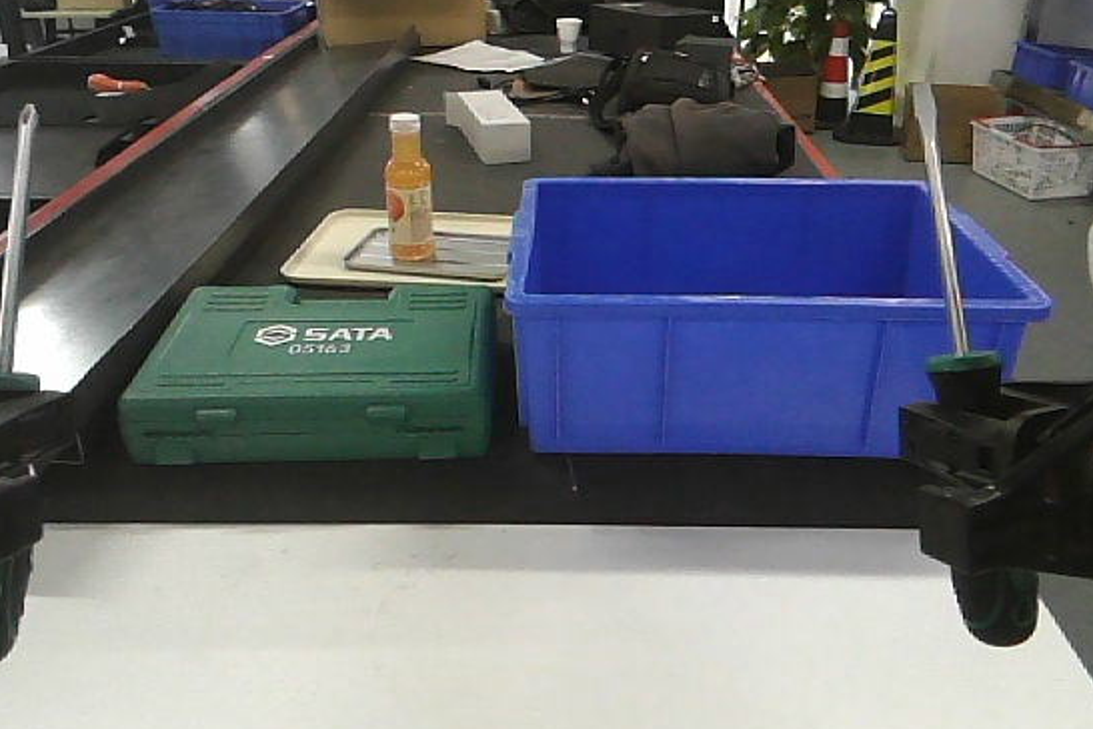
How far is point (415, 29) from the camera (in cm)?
272.6
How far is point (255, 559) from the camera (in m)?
0.886
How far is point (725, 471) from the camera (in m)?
0.939
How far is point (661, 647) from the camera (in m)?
0.789
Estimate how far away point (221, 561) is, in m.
0.885
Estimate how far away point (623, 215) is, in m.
1.182
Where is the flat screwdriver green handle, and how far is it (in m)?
(993, 607), 0.360 m
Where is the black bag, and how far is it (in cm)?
(699, 67), 214.8 cm
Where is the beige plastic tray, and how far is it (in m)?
(319, 247), 1.412 m
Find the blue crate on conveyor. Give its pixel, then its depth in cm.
(243, 31), 299.4 cm
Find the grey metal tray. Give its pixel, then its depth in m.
(469, 255), 1.394 m
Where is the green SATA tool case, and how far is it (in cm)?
(249, 373), 96.0 cm
